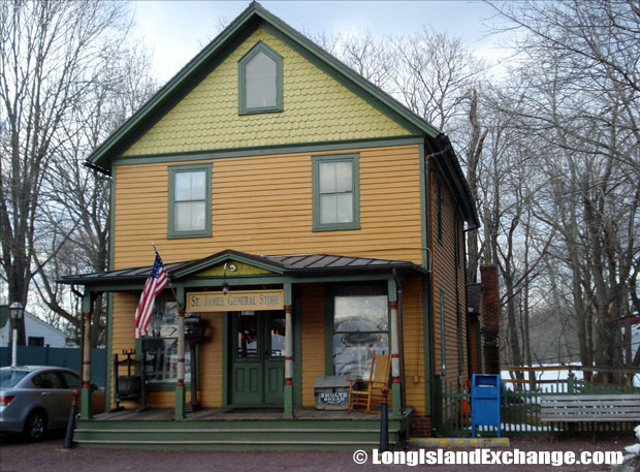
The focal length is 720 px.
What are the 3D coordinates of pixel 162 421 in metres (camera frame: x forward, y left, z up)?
(13.74, 3.00, -3.54)

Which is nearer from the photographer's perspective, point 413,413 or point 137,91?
point 413,413

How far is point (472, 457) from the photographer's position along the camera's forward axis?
12.2 metres

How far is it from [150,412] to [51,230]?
16484 mm

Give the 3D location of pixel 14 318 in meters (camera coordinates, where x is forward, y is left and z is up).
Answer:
(21.30, 9.01, -2.44)

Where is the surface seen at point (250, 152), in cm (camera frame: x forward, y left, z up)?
(1602, 155, 186)

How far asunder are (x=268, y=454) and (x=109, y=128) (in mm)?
20281

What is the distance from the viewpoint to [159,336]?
16047 mm

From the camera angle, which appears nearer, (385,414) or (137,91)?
(385,414)

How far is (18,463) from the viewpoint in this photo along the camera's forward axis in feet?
40.5

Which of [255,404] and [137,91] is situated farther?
[137,91]

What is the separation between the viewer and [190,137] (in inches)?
645

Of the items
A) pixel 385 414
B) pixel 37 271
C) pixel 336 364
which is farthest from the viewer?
pixel 37 271

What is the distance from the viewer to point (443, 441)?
1327 centimetres

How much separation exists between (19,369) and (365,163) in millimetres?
8478

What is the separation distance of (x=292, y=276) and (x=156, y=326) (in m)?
4.15

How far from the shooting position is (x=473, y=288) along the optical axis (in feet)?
82.9

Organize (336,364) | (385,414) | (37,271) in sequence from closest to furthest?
(385,414), (336,364), (37,271)

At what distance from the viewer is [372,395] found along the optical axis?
14328 mm

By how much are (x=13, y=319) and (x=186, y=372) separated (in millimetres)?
8923

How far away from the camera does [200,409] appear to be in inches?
599

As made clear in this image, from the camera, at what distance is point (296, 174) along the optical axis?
619 inches

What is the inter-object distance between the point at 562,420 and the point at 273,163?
311 inches
